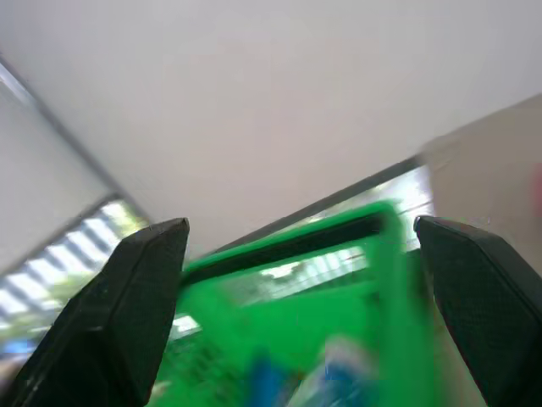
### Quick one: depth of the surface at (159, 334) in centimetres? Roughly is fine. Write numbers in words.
eight centimetres

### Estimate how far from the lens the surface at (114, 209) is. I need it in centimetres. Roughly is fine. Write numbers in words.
one hundred one centimetres

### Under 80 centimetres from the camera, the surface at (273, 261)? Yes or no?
yes

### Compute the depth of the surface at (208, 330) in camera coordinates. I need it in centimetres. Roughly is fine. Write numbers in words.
forty centimetres

